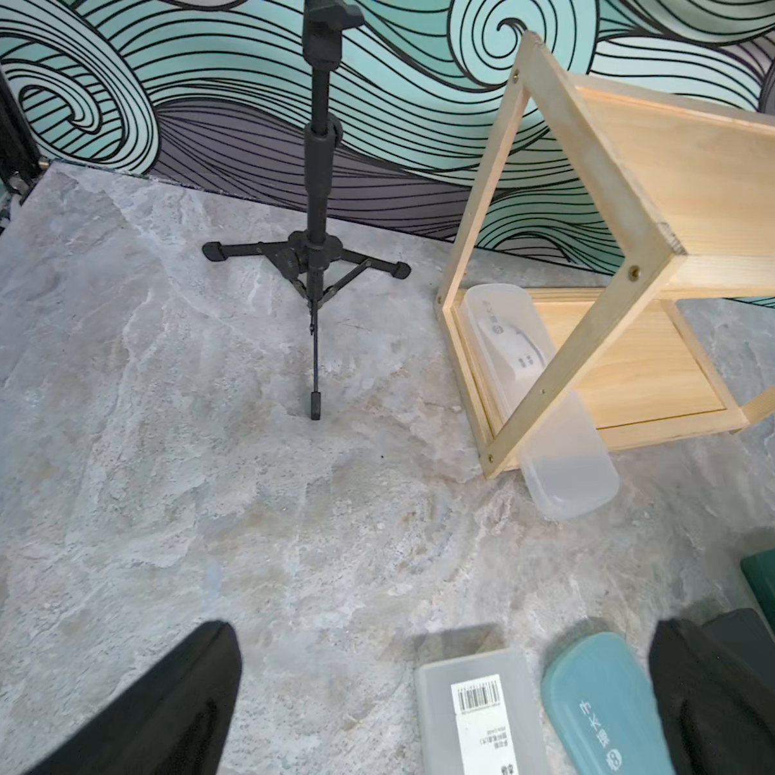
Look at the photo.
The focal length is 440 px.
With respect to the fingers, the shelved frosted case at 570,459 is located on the right.
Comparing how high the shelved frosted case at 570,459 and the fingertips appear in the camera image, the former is higher.
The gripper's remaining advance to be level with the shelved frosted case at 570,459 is 22 centimeters.
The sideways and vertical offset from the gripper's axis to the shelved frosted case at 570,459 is 10 centimeters right and 11 centimeters down.
